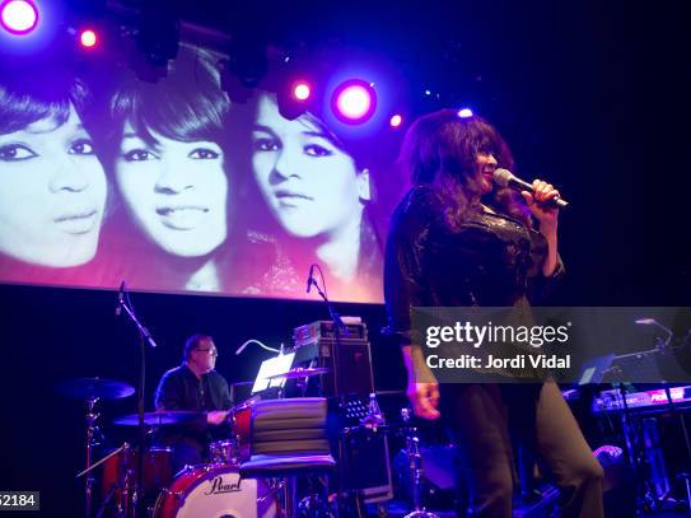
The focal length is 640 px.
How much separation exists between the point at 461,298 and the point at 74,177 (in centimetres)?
408

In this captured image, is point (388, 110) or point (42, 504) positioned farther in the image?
point (388, 110)

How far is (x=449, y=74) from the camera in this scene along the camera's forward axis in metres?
6.69

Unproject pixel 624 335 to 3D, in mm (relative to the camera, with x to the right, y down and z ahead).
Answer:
(3253, 891, 7449)

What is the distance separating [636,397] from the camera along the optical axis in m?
5.89

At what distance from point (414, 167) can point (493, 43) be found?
4.88 metres

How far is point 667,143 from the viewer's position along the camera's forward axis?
23.4 ft

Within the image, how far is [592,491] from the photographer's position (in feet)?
5.99

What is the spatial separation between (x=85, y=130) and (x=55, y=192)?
23.8 inches

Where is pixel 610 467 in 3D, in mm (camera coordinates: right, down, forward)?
(1710, 1348, 4122)

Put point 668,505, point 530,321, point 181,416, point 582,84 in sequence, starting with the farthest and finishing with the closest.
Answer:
1. point 582,84
2. point 668,505
3. point 181,416
4. point 530,321

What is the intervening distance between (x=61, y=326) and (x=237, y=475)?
7.63 feet

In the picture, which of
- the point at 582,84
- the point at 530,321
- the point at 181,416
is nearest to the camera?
the point at 530,321

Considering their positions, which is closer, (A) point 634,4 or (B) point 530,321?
(B) point 530,321

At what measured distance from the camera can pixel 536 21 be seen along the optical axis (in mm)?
6424

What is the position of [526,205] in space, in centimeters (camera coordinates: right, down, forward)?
(66, -20, 233)

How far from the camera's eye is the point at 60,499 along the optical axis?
216 inches

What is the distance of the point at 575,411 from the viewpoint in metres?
6.23

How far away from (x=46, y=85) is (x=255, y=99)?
1836mm

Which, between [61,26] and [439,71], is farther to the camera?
[439,71]

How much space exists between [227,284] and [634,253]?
5011mm

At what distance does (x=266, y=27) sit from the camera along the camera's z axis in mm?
6163

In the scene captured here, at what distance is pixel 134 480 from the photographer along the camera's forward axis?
14.8ft
